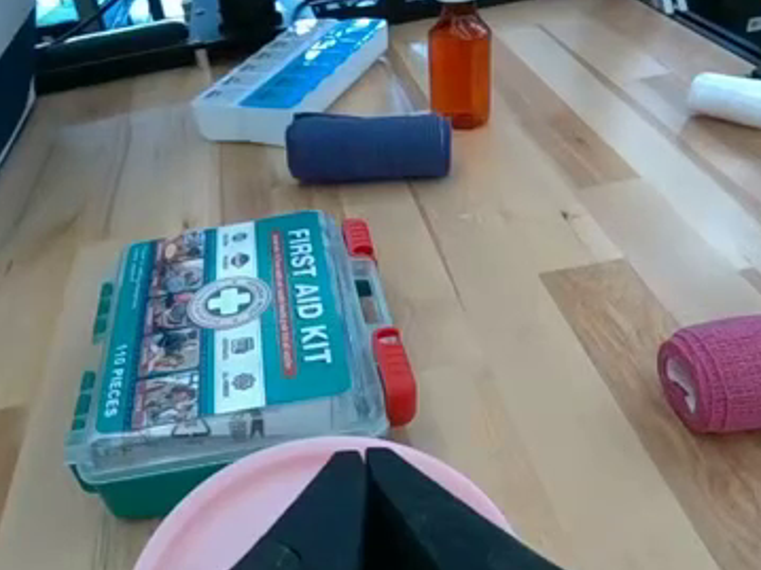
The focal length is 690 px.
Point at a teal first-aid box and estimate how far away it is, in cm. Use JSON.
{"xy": [246, 350], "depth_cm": 28.6}
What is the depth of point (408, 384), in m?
0.27
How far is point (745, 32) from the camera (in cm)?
74.4
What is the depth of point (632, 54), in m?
0.58
